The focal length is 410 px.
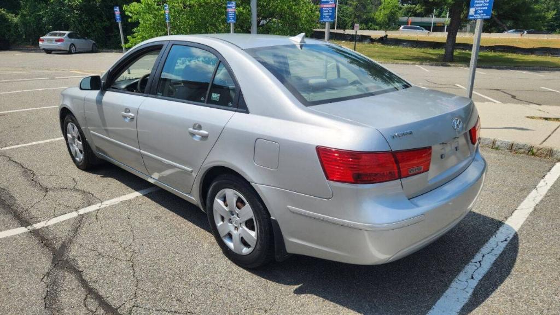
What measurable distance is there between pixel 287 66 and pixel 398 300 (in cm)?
183

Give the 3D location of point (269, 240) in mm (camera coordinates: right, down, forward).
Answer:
(-73, 566, 2775)

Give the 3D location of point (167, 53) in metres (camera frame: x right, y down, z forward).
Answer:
(-1.01, -0.94, 3.65)

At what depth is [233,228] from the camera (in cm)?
303

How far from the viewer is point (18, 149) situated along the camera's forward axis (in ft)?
20.0

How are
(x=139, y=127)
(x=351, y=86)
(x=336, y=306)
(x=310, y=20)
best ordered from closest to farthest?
(x=336, y=306) → (x=351, y=86) → (x=139, y=127) → (x=310, y=20)

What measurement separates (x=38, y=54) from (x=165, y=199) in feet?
92.4

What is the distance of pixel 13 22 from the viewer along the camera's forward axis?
32.9 meters

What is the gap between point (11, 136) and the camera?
6.77 metres

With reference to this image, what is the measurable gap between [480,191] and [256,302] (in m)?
1.82

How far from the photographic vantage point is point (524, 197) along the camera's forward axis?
436 centimetres

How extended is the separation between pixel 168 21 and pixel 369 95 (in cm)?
1087

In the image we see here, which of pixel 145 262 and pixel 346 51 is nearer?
pixel 145 262

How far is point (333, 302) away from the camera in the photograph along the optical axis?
8.78 ft

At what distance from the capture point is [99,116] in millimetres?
4332

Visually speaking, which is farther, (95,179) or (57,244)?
(95,179)

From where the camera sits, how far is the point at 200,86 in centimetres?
328

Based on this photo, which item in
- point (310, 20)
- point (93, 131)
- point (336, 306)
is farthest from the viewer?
point (310, 20)

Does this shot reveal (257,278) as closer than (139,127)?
Yes

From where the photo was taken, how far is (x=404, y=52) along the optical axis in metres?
30.0

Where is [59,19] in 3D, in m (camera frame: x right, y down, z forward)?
(-17.23, -10.74, 31.72)

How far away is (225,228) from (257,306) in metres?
0.68

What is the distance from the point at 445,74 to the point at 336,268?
1656 cm
